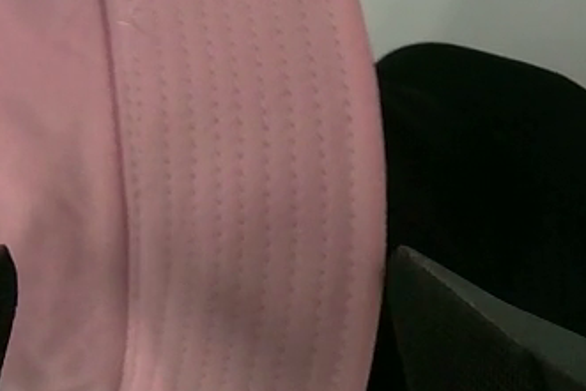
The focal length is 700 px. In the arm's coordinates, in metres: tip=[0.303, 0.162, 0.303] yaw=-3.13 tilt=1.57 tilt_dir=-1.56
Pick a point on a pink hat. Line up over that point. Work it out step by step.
Pink hat: at (137, 103)
Spot straight below the gripper: (316, 309)
Gap right in the picture ≈ -0.008 m
Gap up in the picture ≈ 0.043 m
Picture right, in the arm's axes = (cos(yaw), sin(yaw)) = (cos(-3.13), sin(-3.13)) = (-1.000, -0.012)
Picture up, in the arm's axes = (-sin(yaw), cos(yaw)) = (0.012, -1.000)
Move = gap right × picture right + gap up × picture up = -0.008 × (-1.000, -0.012) + 0.043 × (0.012, -1.000) = (0.009, -0.043) m
New position = tip + move = (0.303, 0.162) + (0.009, -0.043) = (0.312, 0.119) m
Length of the move = √(0.009² + (-0.043)²) = 0.044 m
Already lined up (within 0.02 m)? 0.044 ≥ 0.02, so no
